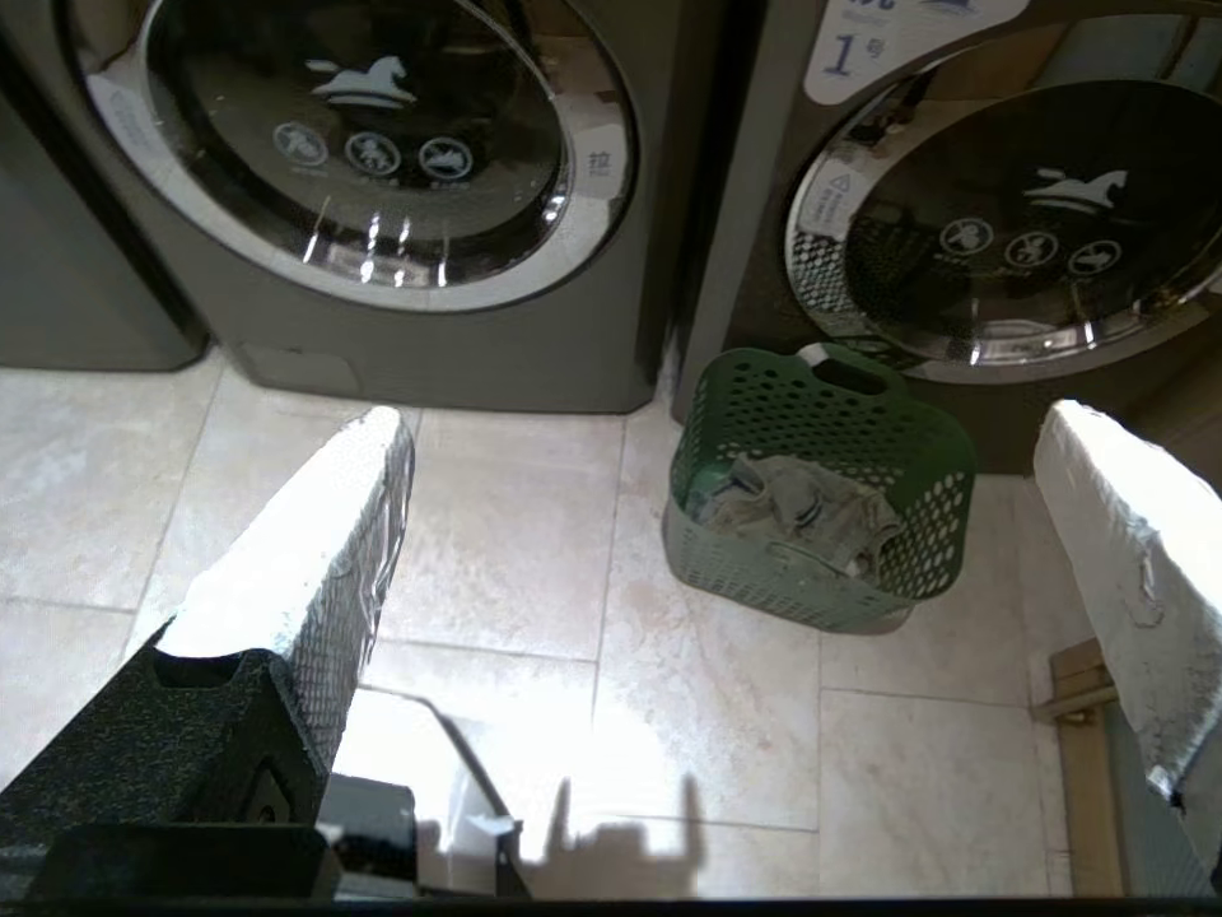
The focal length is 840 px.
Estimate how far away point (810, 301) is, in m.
1.01
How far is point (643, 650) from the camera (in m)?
1.24
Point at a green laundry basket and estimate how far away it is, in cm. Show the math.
Pixel: (812, 405)
Edges: (782, 616), (867, 360)
Span in pixels = √((867 − 782)² + (616 − 360)²) = 270 px
Physical span ≈ 39.4 cm
Depth = focal length × physical span ÷ span in pixels = 840 × 39.4 ÷ 270 = 122.6 cm
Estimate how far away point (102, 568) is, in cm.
120.9
